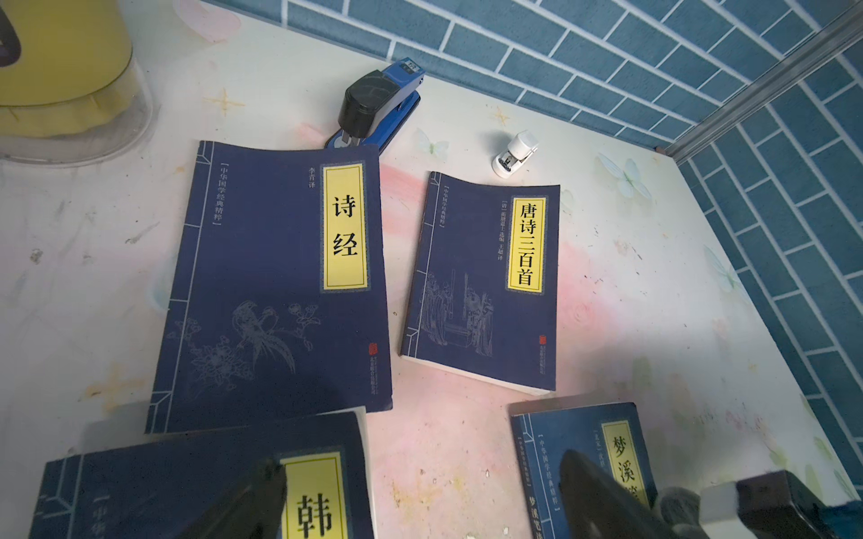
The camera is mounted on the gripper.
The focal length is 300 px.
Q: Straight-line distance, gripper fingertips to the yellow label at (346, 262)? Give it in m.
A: approx. 0.14 m
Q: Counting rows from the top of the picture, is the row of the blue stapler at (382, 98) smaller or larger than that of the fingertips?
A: smaller
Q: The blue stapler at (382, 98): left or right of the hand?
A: left
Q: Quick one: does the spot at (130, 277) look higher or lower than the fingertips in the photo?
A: higher
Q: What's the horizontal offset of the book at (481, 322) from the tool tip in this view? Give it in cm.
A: right 5 cm
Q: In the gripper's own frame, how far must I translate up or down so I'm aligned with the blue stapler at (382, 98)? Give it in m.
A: up 0.11 m
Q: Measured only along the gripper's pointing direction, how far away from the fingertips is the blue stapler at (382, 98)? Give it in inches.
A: approx. 8 in
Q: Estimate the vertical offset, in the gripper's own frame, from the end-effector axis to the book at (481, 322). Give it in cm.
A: down 5 cm
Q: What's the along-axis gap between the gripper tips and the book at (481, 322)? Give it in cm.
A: approx. 15 cm
